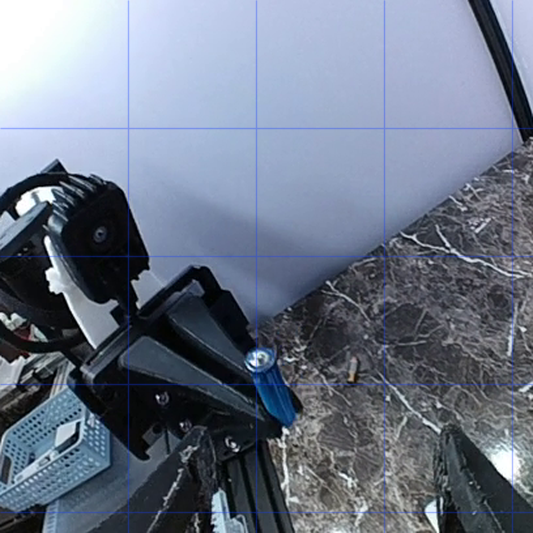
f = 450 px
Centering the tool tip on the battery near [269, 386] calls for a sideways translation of 19 millimeters left.
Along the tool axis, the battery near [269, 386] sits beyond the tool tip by 48 millimeters.
